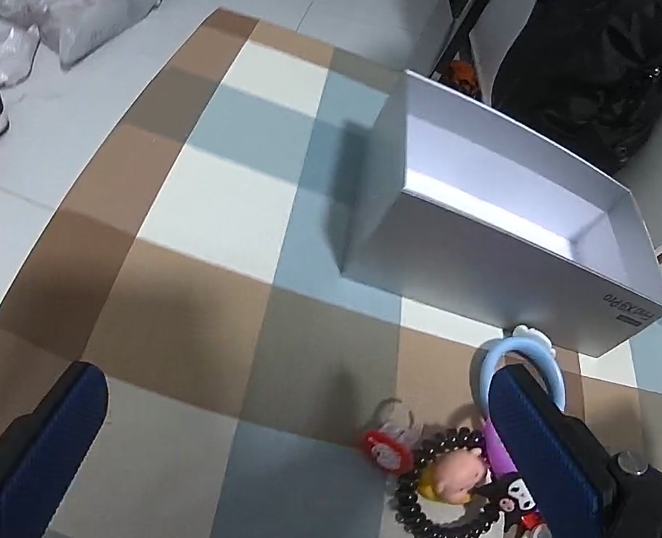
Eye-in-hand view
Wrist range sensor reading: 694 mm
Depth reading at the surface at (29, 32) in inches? 27.7 inches
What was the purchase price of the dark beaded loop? The price of the beaded loop cannot be determined from the photo.
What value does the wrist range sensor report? 694 mm
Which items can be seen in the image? An open box, small character charms, a beaded loop, a blue ring, gripper fingers, plastic bags, and a black bag.
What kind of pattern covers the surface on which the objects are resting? The surface has a checked pattern in brown, white, and blue-grey.
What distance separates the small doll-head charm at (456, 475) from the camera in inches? 6.1 inches
